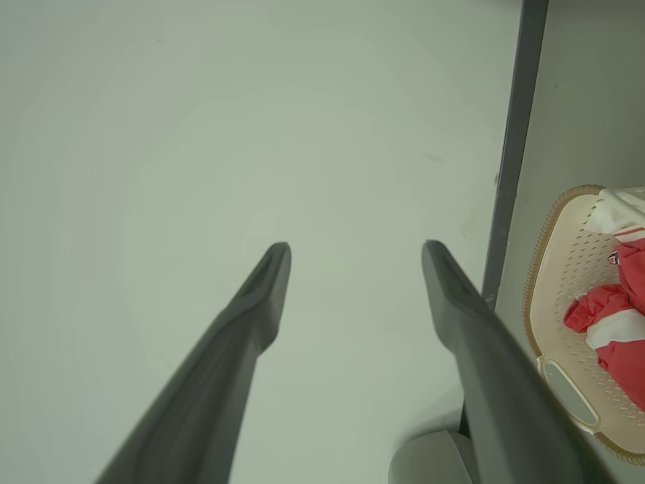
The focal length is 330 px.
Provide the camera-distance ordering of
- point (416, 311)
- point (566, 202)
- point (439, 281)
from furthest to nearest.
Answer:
point (416, 311), point (566, 202), point (439, 281)

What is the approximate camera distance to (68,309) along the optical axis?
0.643 meters

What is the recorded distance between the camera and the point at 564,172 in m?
0.543

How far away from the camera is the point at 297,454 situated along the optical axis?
1117mm

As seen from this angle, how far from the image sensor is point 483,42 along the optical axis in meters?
0.511

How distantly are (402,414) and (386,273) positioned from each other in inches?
25.29

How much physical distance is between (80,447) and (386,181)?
1.024m

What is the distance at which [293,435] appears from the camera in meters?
1.050

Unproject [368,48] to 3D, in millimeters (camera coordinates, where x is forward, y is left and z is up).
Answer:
(488, -69, 287)

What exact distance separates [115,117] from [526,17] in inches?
25.36

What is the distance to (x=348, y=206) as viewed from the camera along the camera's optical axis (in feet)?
2.075

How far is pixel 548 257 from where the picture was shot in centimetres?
42.6

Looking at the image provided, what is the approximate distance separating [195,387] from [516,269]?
2.685ft

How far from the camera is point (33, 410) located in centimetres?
76.8

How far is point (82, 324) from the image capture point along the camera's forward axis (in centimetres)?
66.8

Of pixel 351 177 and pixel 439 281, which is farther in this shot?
pixel 351 177

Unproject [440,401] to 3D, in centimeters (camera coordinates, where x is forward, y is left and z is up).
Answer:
(111.0, -40.3, -54.4)

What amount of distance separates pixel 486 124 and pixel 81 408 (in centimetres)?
107.6

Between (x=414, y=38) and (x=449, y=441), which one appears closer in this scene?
(x=414, y=38)

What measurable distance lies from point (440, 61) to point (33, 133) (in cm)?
61.2

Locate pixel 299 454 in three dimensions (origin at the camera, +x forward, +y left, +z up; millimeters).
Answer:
(1124, 76, -720)

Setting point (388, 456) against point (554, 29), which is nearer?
point (554, 29)

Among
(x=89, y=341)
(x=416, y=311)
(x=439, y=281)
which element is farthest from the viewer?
(x=416, y=311)
